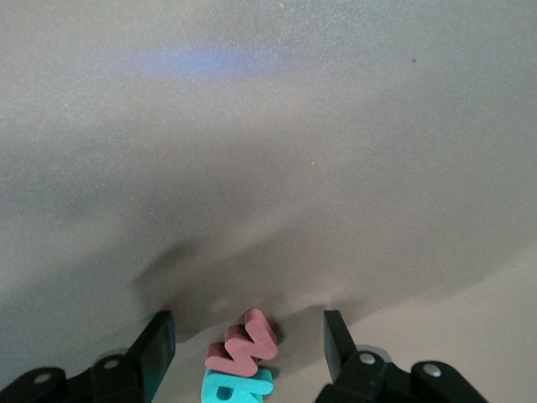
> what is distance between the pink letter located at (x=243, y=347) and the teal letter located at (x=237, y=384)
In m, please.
0.024 m
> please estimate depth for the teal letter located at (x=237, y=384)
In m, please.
0.159 m
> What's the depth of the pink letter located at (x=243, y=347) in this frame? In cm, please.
15.1 cm
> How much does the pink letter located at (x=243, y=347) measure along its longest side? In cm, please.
3.4 cm
